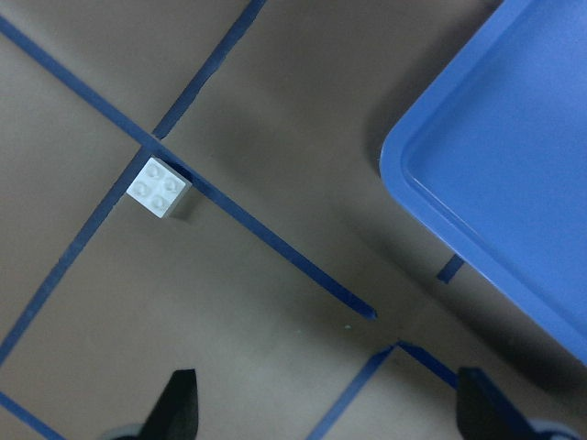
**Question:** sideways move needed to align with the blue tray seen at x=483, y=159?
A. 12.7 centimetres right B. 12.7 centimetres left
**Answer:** A. 12.7 centimetres right

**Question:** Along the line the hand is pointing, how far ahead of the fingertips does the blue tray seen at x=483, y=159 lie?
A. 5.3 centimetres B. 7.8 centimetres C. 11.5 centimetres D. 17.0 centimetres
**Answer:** D. 17.0 centimetres

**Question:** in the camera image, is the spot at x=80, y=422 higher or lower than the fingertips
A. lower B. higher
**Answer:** A. lower

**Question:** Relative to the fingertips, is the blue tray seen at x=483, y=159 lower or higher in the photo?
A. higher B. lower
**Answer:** A. higher

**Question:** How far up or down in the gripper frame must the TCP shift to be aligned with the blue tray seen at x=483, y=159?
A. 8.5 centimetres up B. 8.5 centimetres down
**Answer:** A. 8.5 centimetres up

